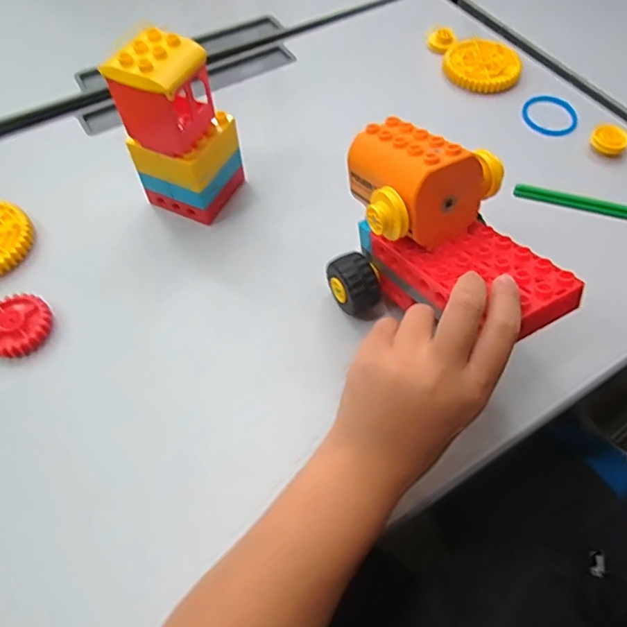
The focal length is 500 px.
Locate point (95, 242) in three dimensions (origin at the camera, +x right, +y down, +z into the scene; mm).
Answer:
(-185, -60, 424)

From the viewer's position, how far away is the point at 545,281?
28.6cm

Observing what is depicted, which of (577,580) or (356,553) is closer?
(356,553)

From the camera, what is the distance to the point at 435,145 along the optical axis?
12.12 inches

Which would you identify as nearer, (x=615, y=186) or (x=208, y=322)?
(x=208, y=322)

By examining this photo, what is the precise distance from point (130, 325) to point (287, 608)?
0.239m

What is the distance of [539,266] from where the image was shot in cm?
29.4

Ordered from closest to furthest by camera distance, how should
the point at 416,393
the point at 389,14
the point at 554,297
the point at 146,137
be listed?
the point at 416,393 → the point at 554,297 → the point at 146,137 → the point at 389,14

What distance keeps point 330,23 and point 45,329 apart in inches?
18.79

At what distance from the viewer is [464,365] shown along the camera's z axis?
0.246 metres

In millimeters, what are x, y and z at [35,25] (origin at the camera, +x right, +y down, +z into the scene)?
(-338, -350, 606)

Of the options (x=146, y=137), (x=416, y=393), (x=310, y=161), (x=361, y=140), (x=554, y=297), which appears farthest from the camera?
(x=310, y=161)

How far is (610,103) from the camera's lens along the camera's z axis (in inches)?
20.26

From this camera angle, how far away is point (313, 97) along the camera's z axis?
0.529m

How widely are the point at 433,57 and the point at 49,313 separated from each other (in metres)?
0.471

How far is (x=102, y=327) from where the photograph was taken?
38.8cm

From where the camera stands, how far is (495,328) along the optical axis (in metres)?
0.247

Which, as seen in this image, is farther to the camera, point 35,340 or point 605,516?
point 605,516

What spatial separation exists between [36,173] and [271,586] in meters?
0.415

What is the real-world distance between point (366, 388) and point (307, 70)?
42.3 cm

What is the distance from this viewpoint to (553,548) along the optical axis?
418 millimetres

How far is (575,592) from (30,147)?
2.020 feet

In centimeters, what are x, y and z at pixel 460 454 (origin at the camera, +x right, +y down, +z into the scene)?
(9.9, 9.4, 33.4)
